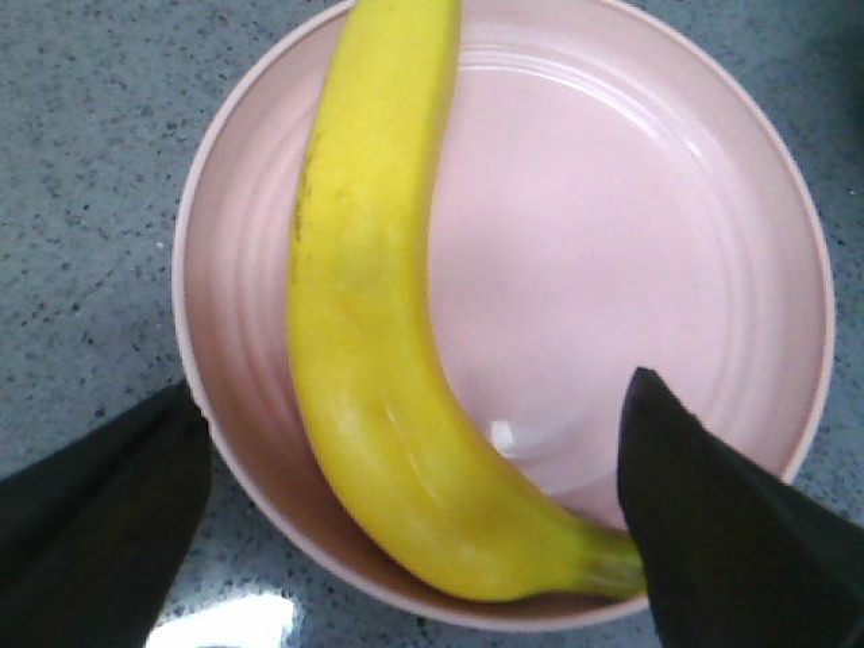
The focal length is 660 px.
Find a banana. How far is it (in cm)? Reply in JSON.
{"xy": [456, 516], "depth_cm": 16.1}
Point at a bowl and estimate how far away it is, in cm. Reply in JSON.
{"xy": [625, 222], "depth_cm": 22.8}
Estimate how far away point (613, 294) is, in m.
0.22
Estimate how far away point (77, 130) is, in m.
0.22
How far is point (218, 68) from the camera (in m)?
0.23
